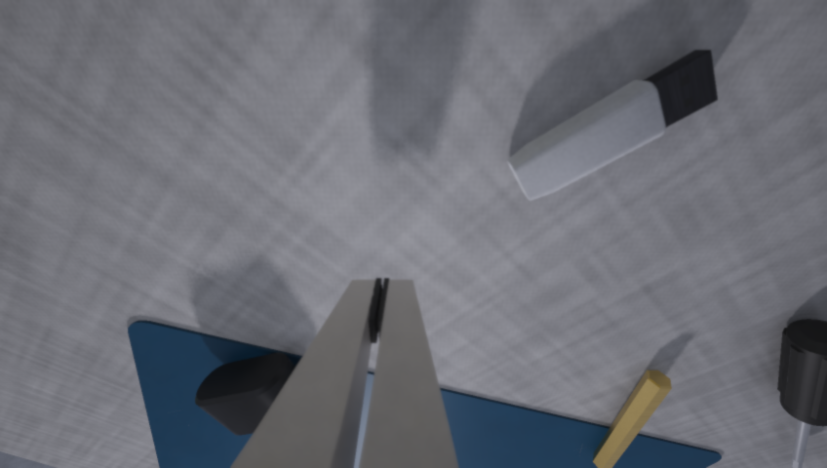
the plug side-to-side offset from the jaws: left 0.056 meters
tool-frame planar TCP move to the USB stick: right 0.056 meters, then up 0.046 meters
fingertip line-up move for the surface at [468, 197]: right 0.025 meters, then up 0.023 meters
